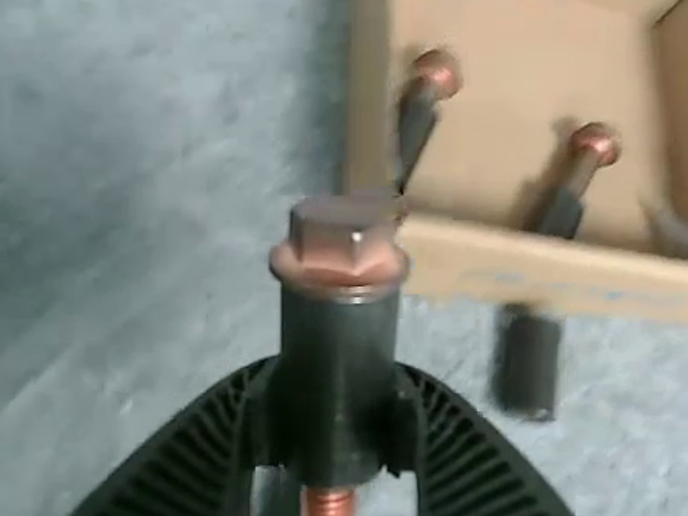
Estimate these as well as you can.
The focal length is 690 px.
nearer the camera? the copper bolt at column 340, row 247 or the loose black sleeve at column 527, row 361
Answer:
the copper bolt
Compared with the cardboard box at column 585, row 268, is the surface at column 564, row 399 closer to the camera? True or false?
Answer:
false
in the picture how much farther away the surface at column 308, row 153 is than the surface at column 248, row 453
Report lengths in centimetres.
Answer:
roughly 14.7cm
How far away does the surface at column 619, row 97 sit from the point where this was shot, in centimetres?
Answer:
roughly 31.0cm
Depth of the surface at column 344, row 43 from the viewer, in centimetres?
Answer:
roughly 27.6cm
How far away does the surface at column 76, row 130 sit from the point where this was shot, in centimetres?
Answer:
roughly 22.7cm
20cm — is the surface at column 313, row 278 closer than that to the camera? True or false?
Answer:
true
